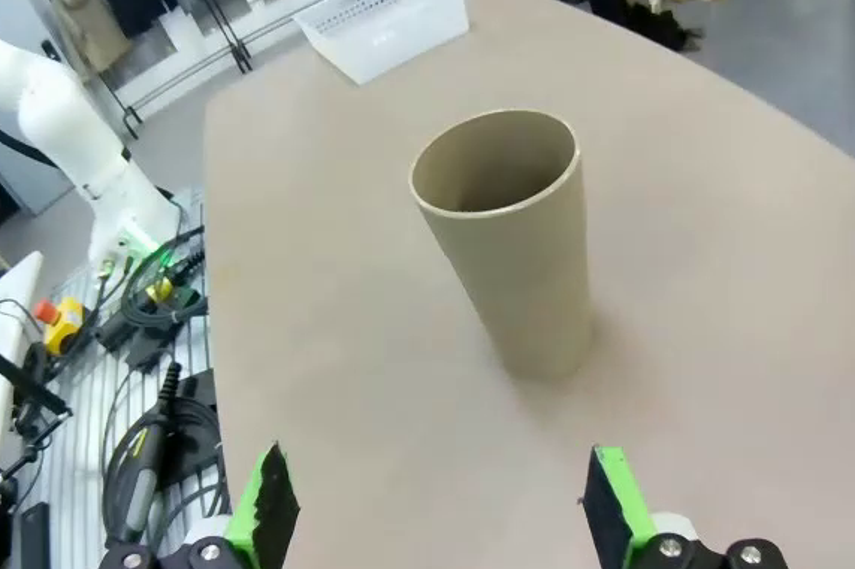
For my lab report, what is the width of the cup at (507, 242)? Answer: 7.2 cm
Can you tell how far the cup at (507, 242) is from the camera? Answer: 24.5 cm
